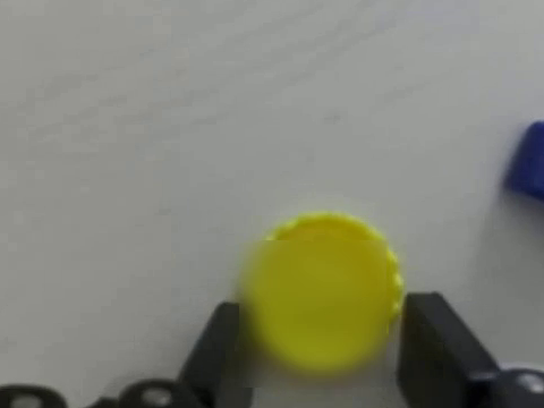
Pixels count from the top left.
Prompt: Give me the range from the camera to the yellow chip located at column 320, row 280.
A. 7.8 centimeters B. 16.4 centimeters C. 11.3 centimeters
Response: B.

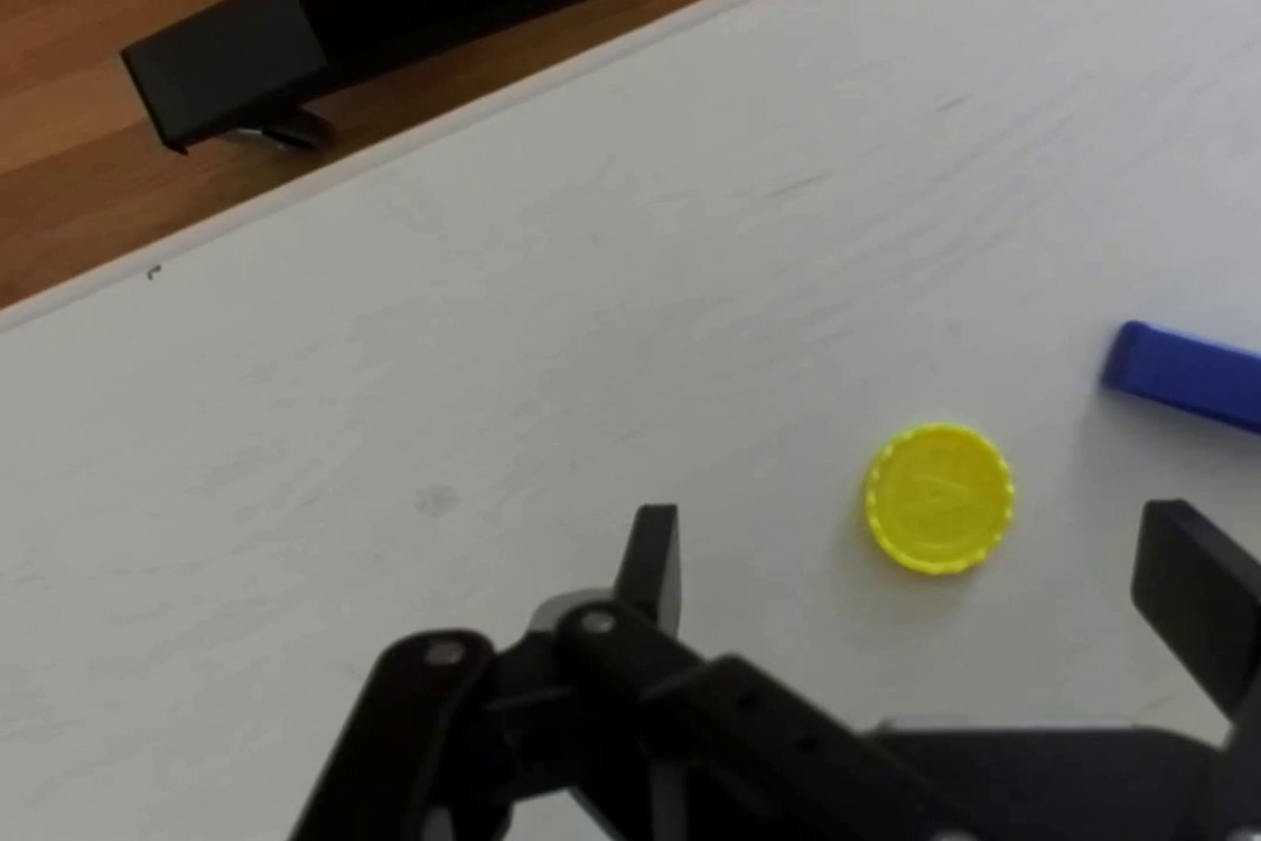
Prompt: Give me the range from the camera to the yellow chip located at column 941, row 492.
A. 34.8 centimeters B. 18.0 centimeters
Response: B.

